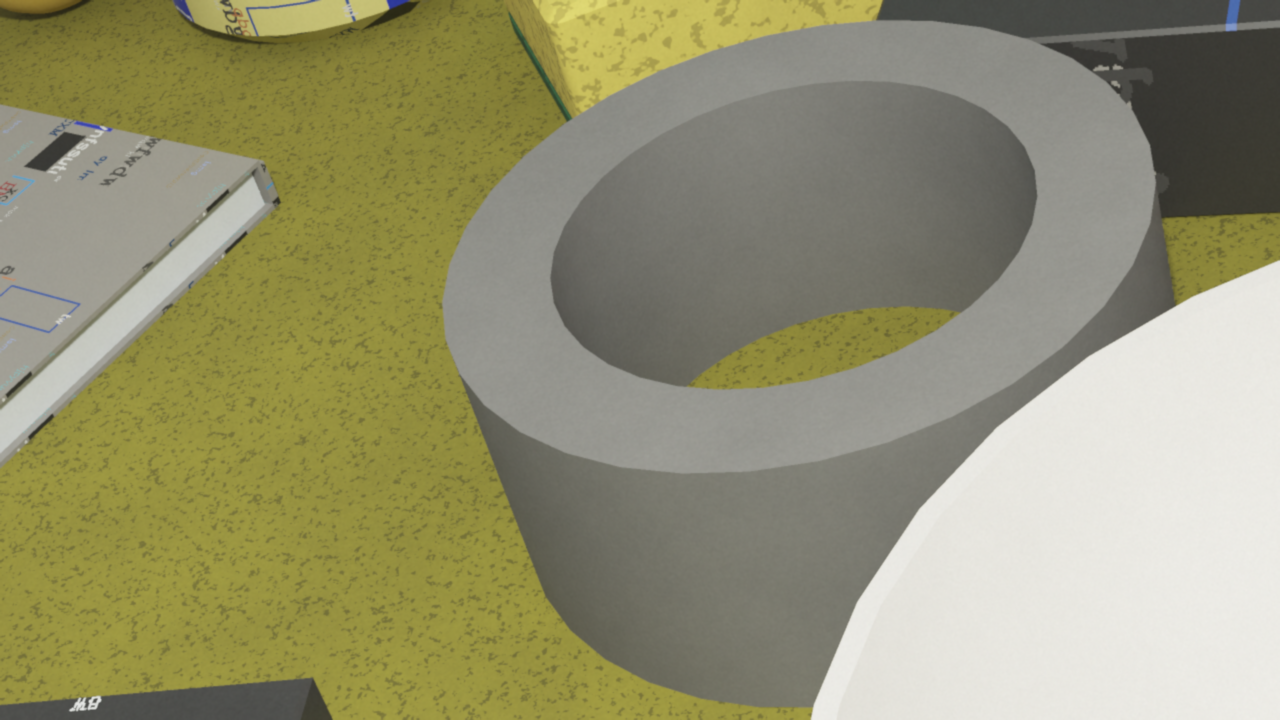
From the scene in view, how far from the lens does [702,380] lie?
1.476ft

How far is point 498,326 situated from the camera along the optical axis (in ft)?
1.296

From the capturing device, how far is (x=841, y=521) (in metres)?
0.360

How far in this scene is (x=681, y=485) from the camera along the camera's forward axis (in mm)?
360

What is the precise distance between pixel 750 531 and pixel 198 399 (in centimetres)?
15.7

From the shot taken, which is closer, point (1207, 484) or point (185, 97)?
point (1207, 484)

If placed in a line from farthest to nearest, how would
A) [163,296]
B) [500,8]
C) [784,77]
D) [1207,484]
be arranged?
[500,8]
[163,296]
[784,77]
[1207,484]

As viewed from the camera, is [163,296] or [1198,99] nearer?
[1198,99]

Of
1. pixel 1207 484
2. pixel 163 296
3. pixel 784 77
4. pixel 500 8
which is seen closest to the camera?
pixel 1207 484

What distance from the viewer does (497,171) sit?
1.697 ft

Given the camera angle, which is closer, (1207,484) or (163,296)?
(1207,484)

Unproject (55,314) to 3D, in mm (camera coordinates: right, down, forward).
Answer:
(-112, -9, 496)

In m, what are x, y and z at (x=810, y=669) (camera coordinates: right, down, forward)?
(0.025, 0.045, 0.379)

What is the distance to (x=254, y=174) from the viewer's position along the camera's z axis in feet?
1.718

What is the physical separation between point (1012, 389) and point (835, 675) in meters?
0.068

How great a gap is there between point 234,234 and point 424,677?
5.64 inches

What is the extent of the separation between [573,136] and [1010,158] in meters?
0.073

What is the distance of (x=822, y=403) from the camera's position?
14.24 inches

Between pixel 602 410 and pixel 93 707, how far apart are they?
0.271 feet

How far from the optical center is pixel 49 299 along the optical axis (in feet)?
1.643

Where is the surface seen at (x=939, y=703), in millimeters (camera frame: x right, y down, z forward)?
(36, 42, 315)

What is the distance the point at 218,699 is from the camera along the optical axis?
0.345 metres
